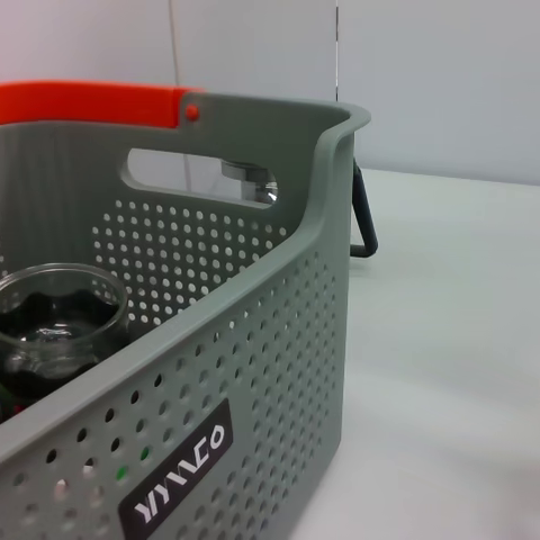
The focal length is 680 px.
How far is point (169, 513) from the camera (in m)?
0.227
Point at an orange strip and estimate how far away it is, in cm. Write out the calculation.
Location: (32, 100)
Edge pixels: (77, 83), (78, 121)
Span in pixels = sqrt((78 - 77)^2 + (121 - 83)^2) = 38 px
Physical span ≈ 2.3 cm
Distance from the camera = focal length * physical span / span in pixels = 680 * 2.3 / 38 = 41.2 cm
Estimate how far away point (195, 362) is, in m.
0.228
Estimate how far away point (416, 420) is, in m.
0.424
